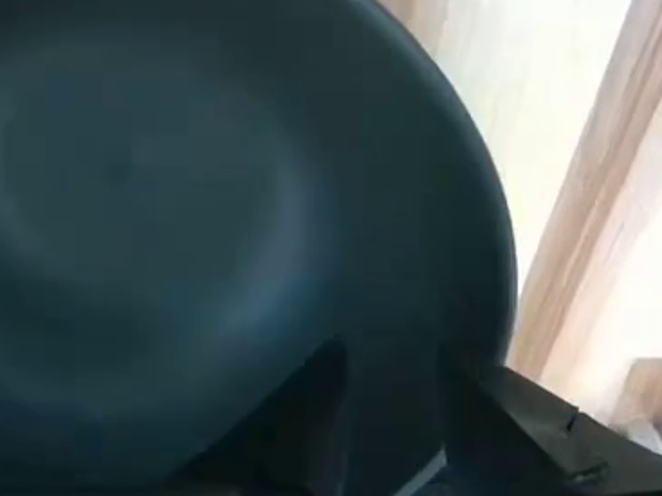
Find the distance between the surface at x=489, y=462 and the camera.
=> 0.080 metres
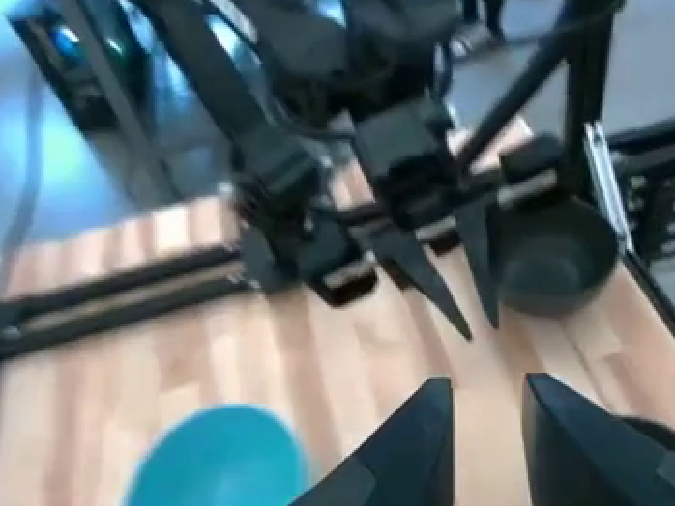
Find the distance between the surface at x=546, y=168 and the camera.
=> 0.395 metres
